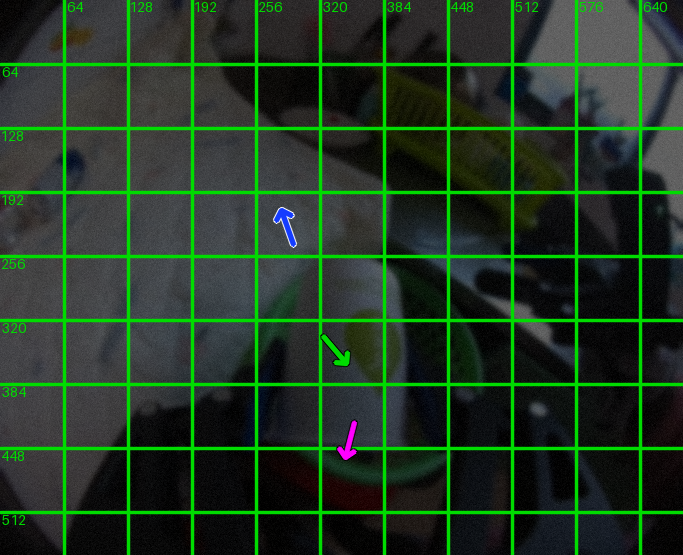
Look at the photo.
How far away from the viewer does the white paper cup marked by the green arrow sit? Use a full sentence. The range from the camera to the white paper cup marked by the green arrow is 9.0 cm.
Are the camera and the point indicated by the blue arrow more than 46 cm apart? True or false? False
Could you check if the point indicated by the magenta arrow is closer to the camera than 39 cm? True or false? True
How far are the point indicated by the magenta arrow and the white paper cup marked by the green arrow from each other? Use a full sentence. The actual distance between the point indicated by the magenta arrow and the white paper cup marked by the green arrow is close to 24.3 cm.
